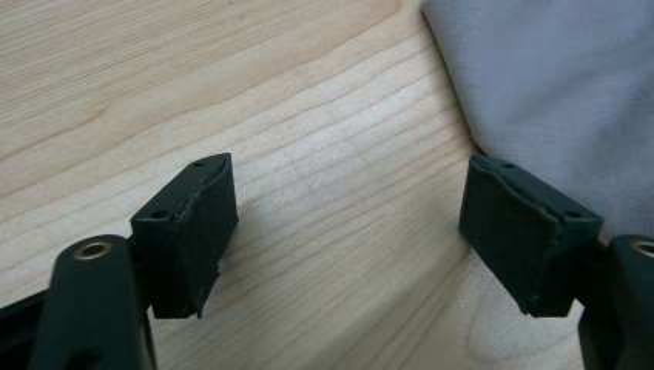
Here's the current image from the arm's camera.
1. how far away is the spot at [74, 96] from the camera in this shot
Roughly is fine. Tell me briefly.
Maybe 123 millimetres.
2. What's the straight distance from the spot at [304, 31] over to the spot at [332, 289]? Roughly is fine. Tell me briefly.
My estimate is 106 millimetres.
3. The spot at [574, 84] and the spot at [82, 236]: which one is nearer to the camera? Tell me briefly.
The spot at [82, 236] is nearer the lens.
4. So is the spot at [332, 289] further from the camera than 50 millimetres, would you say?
yes
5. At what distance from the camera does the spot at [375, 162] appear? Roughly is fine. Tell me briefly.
The camera is 116 millimetres from the spot at [375, 162].
